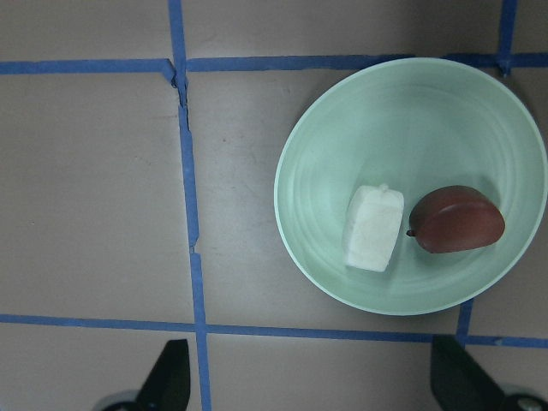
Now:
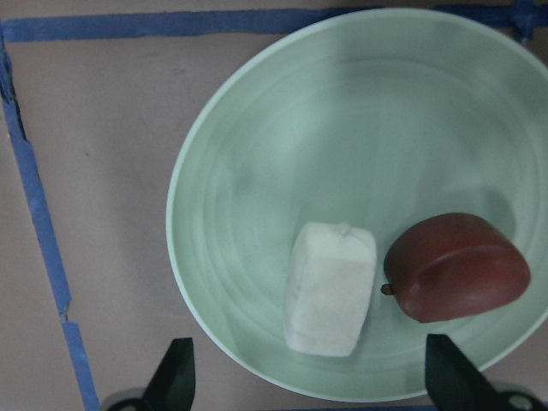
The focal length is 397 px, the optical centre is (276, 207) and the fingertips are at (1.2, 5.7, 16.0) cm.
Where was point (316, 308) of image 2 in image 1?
[364, 236]
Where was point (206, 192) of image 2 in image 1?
[297, 166]
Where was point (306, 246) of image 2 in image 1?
[360, 196]
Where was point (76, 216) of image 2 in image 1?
[211, 180]
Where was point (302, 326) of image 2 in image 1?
[355, 248]
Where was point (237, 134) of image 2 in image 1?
[320, 129]
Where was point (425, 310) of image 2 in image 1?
[434, 244]
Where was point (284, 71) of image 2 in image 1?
[353, 92]
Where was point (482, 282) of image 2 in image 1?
[472, 226]
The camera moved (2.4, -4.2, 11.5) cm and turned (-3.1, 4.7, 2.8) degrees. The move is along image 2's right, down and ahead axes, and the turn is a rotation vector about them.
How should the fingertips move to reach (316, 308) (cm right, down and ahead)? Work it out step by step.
Match in image 1: (364, 236)
Lens distortion: small
Without the rotation = (364, 236) rotated by (3.1, -4.7, -2.8) degrees = (331, 211)
Parallax in y = 211 − 308 = -97 px
Pixels from centre = 211 − 207 = 4 px
Depth = (focal length × move down − pixels from centre × move ahead) ÷ parallax = (397 × (-4.2) − 4 × 11.5) ÷ (-97) = (-1667.4 − 46) ÷ (-97) = -1713.4 ÷ (-97) = 17.7 cm
Right of the camera = (x − centre x) × depth ÷ focal length = (316 − 276) × 17.7 ÷ 397 = 1.8 cm
Down from the camera = (y − centre y) × depth ÷ focal length = (308 − 207) × 17.7 ÷ 397 = 4.5 cm
Offset = (right, down, depth) − fingertips = (1.8, 4.5, 17.7) − (1.2, 5.7, 16.0) = (0.6, -1.2, 1.7) cm
Between the fingers? no
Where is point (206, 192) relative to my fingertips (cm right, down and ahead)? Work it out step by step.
Match in image 1: (297, 166)
Lens distortion: small
Without the rotation = (297, 166) rotated by (3.1, -4.7, -2.8) degrees = (262, 144)
Parallax in x = 262 − 206 = 56 px
Pixels from centre = 262 − 276 = -14 px
Depth = (focal length × move right − pixels from centre × move ahead) ÷ parallax = (397 × 2.4 − (-14) × 11.5) ÷ 56 = (952.8 − (-161)) ÷ 56 = 1113.8 ÷ 56 = 19.9 cm
Right of the camera = (x − centre x) × depth ÷ focal length = (206 − 276) × 19.9 ÷ 397 = -3.5 cm
Down from the camera = (y − centre y) × depth ÷ focal length = (192 − 207) × 19.9 ÷ 397 = -0.8 cm
Offset = (right, down, depth) − fingertips = (-3.5, -0.8, 19.9) − (1.2, 5.7, 16.0) = (-4.7, -6.5, 3.9) cm
Between the fingers? no
